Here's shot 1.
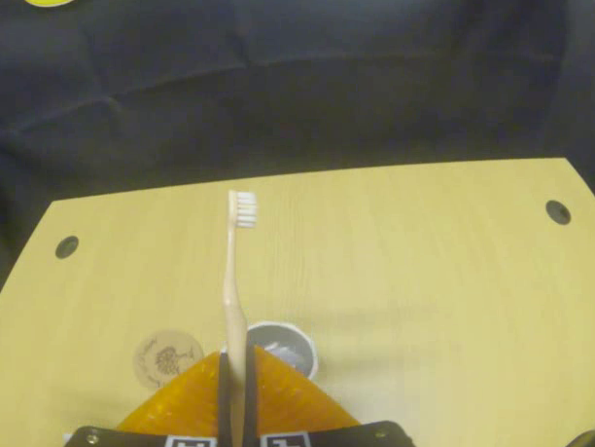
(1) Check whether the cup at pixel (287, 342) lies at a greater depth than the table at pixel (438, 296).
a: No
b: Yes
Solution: a: No
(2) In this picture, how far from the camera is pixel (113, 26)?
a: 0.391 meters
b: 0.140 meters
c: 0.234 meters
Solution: a: 0.391 meters
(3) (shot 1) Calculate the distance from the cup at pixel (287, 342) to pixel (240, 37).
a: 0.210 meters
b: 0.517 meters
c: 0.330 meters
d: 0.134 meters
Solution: b: 0.517 meters
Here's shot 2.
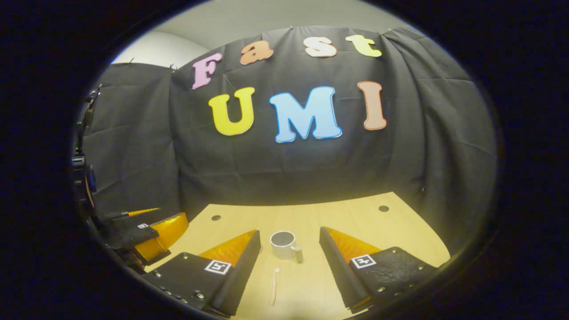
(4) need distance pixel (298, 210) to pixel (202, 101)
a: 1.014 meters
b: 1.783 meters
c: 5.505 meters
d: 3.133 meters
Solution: a: 1.014 meters
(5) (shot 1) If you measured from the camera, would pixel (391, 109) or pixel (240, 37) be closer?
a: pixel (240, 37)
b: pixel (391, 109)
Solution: a: pixel (240, 37)
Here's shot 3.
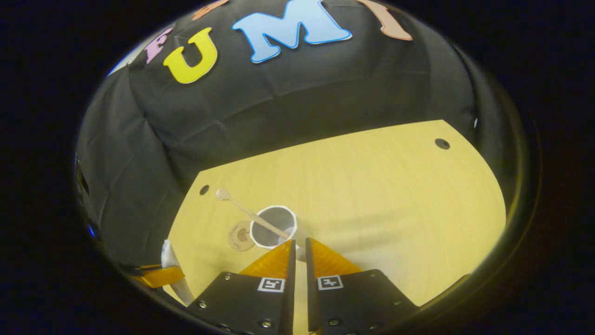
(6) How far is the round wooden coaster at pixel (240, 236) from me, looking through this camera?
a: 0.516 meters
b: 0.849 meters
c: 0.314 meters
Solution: c: 0.314 meters
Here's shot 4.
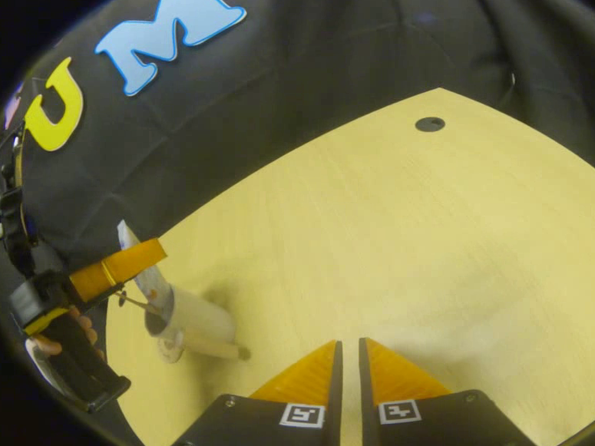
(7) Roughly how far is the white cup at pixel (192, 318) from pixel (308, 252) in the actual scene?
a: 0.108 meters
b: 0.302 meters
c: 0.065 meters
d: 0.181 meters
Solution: d: 0.181 meters
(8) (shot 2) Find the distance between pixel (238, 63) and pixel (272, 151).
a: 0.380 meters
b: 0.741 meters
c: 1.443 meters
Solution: b: 0.741 meters
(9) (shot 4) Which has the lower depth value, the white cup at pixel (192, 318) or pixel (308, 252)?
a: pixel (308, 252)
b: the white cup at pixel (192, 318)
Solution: b: the white cup at pixel (192, 318)
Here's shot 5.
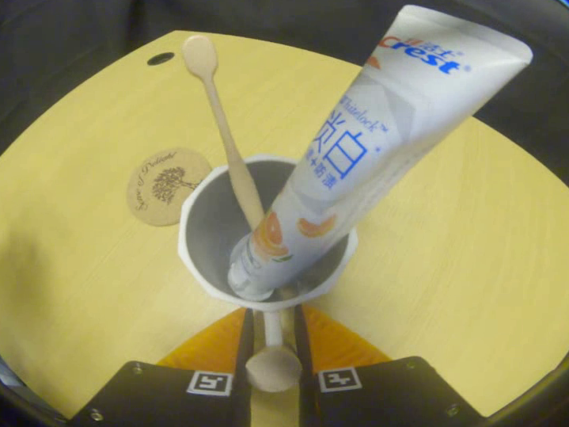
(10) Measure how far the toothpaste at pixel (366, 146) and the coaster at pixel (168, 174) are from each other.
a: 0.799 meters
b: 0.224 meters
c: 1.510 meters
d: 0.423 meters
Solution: b: 0.224 meters
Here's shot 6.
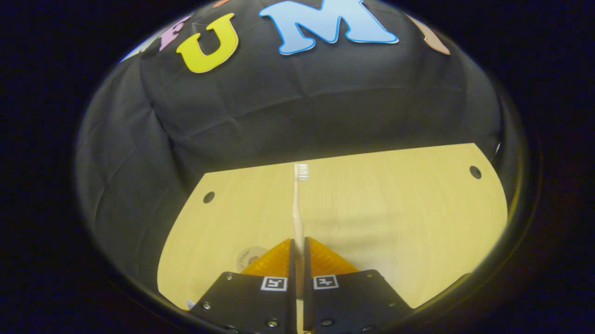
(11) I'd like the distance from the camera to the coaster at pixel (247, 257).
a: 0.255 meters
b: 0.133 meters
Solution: a: 0.255 meters
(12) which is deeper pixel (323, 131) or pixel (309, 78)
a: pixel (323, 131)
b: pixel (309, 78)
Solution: a: pixel (323, 131)
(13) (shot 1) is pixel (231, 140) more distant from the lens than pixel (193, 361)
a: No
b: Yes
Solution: b: Yes
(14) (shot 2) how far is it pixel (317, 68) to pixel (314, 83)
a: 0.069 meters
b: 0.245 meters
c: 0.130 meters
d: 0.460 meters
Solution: c: 0.130 meters
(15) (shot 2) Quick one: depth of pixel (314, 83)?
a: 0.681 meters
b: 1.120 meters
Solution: a: 0.681 meters
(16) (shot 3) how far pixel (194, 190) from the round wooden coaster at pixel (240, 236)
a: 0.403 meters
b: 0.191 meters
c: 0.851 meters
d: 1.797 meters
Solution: a: 0.403 meters
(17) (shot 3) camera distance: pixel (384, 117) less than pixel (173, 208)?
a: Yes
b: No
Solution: a: Yes
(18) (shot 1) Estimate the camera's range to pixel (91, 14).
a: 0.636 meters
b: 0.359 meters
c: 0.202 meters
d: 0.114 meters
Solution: b: 0.359 meters
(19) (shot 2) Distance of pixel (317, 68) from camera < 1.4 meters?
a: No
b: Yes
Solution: b: Yes
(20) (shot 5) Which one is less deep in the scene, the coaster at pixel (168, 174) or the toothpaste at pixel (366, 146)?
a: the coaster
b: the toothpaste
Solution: b: the toothpaste
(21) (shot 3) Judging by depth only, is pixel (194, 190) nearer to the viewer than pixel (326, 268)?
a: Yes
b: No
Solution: b: No
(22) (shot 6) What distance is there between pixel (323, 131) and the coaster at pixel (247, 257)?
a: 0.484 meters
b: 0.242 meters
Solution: a: 0.484 meters
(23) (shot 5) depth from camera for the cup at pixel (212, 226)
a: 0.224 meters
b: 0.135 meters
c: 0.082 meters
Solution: b: 0.135 meters
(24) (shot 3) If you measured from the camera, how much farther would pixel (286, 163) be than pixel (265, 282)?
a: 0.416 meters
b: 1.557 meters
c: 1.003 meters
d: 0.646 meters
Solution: a: 0.416 meters
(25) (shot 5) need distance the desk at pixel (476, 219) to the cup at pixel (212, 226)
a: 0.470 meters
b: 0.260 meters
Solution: b: 0.260 meters
